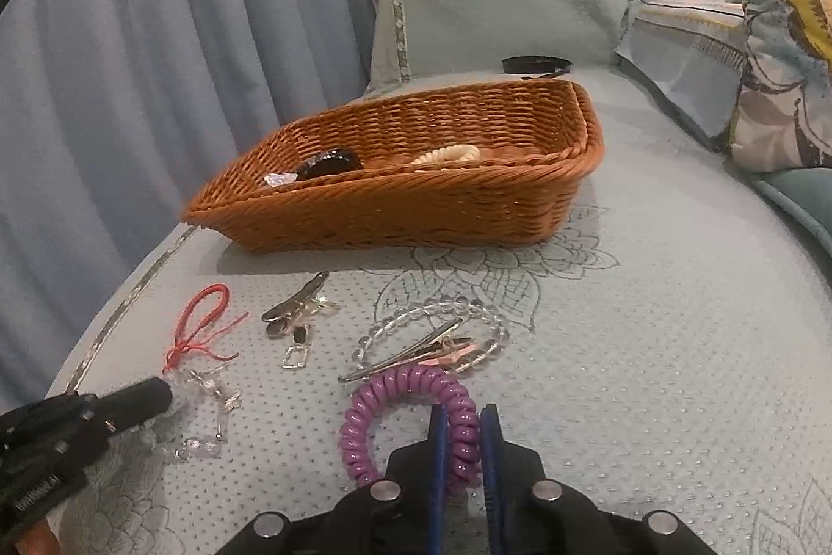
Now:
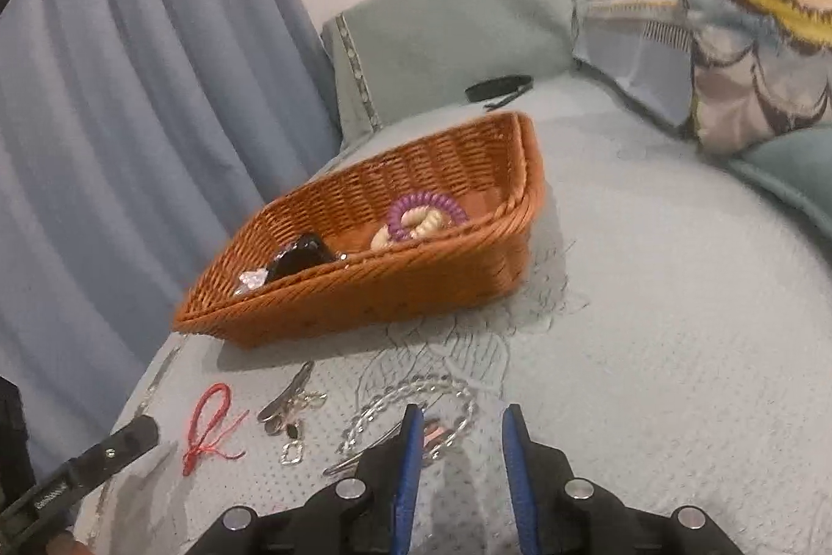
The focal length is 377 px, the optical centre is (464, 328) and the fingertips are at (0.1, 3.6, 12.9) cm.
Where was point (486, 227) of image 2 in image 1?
[550, 163]
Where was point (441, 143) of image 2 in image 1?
[490, 94]
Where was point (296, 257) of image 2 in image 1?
[331, 165]
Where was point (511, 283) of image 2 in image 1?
[548, 230]
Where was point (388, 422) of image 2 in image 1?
[408, 338]
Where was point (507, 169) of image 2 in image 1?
[551, 131]
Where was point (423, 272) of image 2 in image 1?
[472, 195]
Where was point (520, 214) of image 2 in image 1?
[584, 161]
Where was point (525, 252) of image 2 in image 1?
[568, 204]
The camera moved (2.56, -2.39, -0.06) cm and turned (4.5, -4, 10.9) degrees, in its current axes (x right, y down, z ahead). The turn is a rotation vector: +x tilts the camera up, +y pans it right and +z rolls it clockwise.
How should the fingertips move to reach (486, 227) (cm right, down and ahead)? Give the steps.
In image 1: (550, 163)
Lens distortion: too large to triangulate
Depth by eye ≈ 15.1 cm
Right of the camera = (x - centre x) * depth / focal length = (486 - 464) * 15.1 / 377 = 0.9 cm
Down from the camera = (y - centre y) * depth / focal length = (227 - 328) * 15.1 / 377 = -4.0 cm
From the fingertips = (right, down, depth) - fingertips = (0.9, -4.0, 15.1) - (0.1, 3.6, 12.9) = (0.8, -7.6, 2.2) cm
Between the fingers? no
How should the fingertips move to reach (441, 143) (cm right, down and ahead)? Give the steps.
In image 1: (490, 94)
Lens distortion: noticeable, but triangulation still works here
Without the rotation = (490, 94) rotated by (-4.5, 4, -10.9) degrees = (474, 129)
Disparity in x = 474 - 441 = 33 px
Pixels from centre = 474 - 464 = 10 px
Depth = (focal length * move right - pixels from centre * move ahead) / disparity = (377 * 2.56 - 10 * (-0.06)) / 33 = (965.12 - (-0.6)) / 33 = 965.72 / 33 = 29.3 cm
Right of the camera ≈ -1.9 cm
Down from the camera ≈ -15.7 cm
From the fingertips = (right, down, depth) - fingertips = (-1.9, -15.7, 29.3) - (0.1, 3.6, 12.9) = (-2.0, -19.3, 16.4) cm
Between the fingers? no
